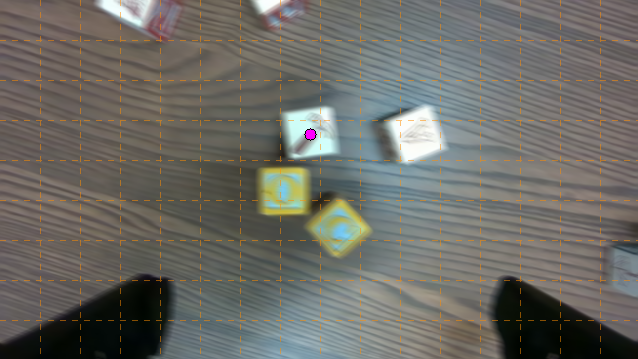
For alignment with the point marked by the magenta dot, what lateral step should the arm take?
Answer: From here, 0.5 centimetres to the left.
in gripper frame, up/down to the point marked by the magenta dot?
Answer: Go 0.9 centimetres up.
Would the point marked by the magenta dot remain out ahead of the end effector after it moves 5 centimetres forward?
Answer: Yep
